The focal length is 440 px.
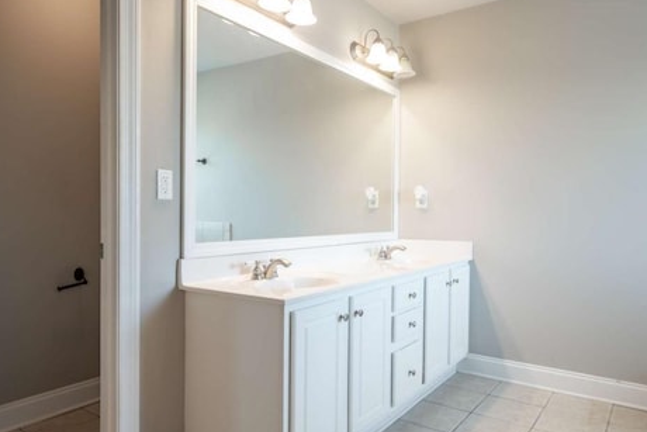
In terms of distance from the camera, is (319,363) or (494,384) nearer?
(319,363)

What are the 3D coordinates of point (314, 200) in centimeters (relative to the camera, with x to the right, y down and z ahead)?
(-5, -9, 264)

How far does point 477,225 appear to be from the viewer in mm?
3017

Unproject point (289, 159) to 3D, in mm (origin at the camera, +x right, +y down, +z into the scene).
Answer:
(-196, -320, 2529)

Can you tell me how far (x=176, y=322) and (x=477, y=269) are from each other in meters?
2.06

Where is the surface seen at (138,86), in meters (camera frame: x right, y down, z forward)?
(-0.69, -0.48, 1.65)

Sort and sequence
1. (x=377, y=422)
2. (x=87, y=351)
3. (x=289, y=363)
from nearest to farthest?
(x=289, y=363), (x=377, y=422), (x=87, y=351)

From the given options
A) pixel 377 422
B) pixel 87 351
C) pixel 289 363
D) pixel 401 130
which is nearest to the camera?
pixel 289 363

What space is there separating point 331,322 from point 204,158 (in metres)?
0.89

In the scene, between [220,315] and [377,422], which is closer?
[220,315]

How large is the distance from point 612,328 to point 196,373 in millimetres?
2361

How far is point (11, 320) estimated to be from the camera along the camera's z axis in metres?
2.24

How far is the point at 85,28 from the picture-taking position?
2492 mm

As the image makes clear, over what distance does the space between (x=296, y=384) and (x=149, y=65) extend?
51.6 inches

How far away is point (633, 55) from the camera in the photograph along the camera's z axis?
2.54 m

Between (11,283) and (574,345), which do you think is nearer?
(11,283)

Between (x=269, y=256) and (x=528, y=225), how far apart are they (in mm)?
1722

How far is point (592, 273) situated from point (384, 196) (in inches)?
55.0

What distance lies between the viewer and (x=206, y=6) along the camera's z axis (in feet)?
6.19

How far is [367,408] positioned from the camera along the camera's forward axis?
1944mm

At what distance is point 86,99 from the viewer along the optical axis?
99.5 inches

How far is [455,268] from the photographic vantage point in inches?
110

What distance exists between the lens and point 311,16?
2.24 m
